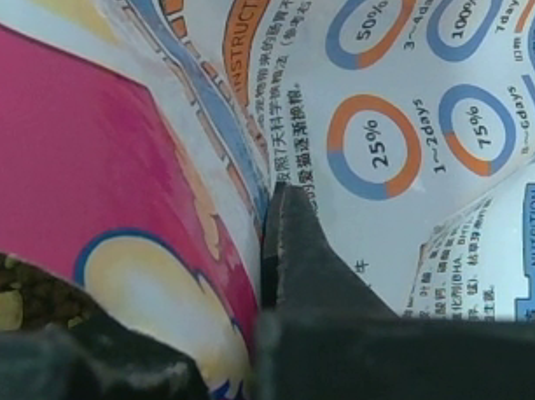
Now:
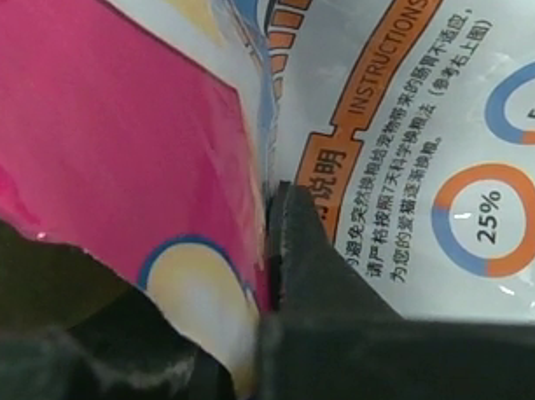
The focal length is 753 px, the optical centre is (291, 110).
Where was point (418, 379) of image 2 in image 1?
on the gripper
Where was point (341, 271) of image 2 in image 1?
on the gripper
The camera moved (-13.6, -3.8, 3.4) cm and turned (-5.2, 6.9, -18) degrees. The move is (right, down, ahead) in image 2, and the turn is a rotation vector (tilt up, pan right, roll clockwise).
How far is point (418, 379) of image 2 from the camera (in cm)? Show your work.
Match in image 1: it moves with the camera, so can't triangulate
Depth by eye ≈ 3.3 cm
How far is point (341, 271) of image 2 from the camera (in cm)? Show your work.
Match in image 1: it moves with the camera, so can't triangulate
Depth by eye ≈ 9.8 cm
